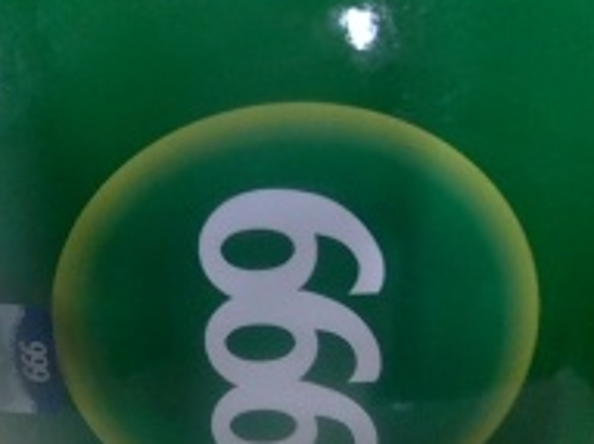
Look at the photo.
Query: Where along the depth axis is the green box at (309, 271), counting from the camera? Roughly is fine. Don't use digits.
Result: seven centimetres
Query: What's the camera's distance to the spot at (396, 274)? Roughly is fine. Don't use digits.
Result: seven centimetres
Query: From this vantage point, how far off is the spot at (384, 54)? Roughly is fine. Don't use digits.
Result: six centimetres
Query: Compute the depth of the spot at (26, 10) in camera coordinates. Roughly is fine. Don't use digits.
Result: six centimetres
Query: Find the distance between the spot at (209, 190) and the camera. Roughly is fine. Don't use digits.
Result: seven centimetres
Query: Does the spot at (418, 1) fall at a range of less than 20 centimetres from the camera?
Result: yes
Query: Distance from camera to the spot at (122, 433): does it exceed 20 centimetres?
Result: no
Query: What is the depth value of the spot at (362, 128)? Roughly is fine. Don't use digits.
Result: seven centimetres
